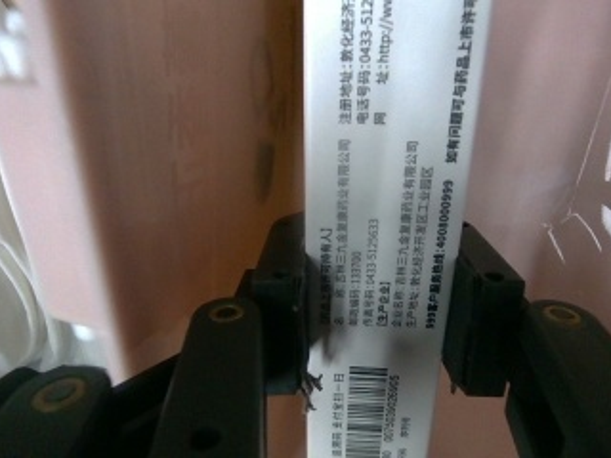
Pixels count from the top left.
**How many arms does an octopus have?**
An octopus has eight arms.

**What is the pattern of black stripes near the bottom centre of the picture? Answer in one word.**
Barcode

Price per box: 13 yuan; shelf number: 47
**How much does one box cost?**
One box costs 13 yuan.

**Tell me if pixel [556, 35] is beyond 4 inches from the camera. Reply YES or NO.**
YES

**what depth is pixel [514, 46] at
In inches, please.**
5.5 inches

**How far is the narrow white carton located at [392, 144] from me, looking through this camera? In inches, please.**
2.9 inches

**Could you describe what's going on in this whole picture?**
A black two-jawed gripper is closed around a narrow white item printed with Chinese text, which runs sideways along it. Behind it is a smooth pinkish surface, with some pale objects partly visible at the left edge.

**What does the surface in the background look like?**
It is a smooth pinkish surface with a few scratches and shiny marks on it.

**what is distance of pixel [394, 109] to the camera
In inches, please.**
2.8 inches

